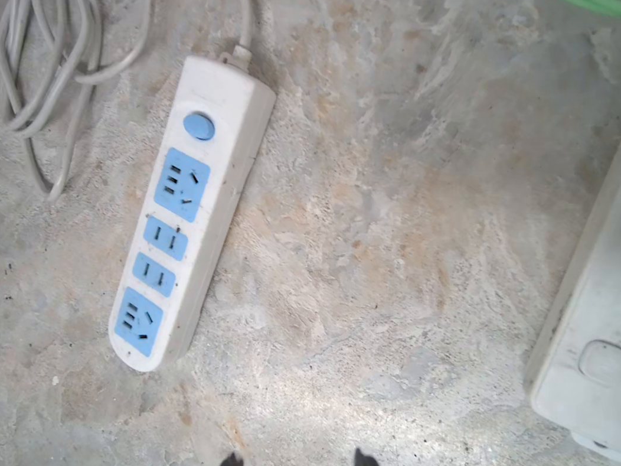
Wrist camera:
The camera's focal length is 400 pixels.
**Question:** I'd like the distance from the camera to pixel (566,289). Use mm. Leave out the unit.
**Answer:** 181

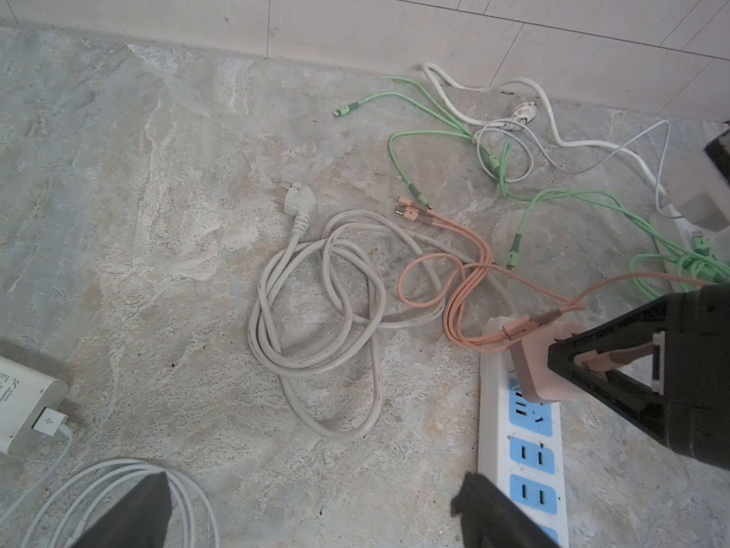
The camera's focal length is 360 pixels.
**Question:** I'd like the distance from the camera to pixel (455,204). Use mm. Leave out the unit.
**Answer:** 407

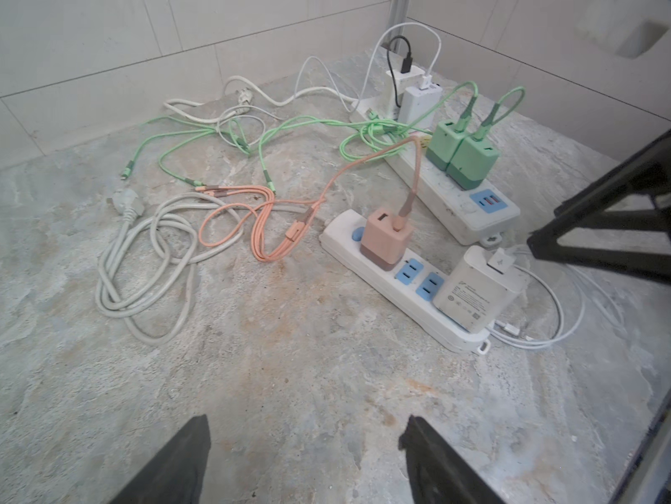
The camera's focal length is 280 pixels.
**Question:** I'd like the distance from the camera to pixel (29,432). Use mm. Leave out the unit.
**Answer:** 199

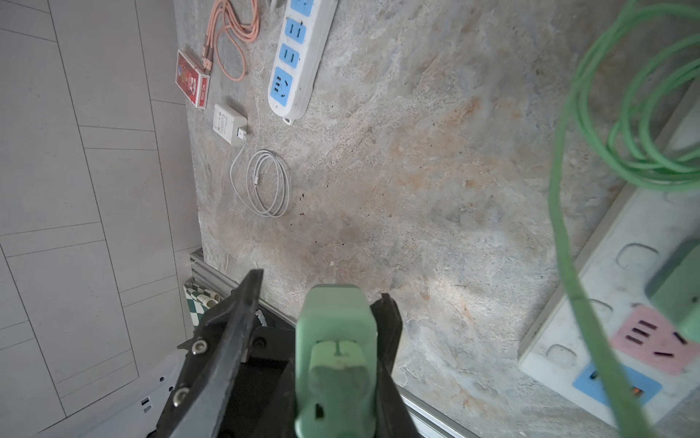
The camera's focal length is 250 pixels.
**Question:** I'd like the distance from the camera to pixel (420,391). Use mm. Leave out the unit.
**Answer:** 322

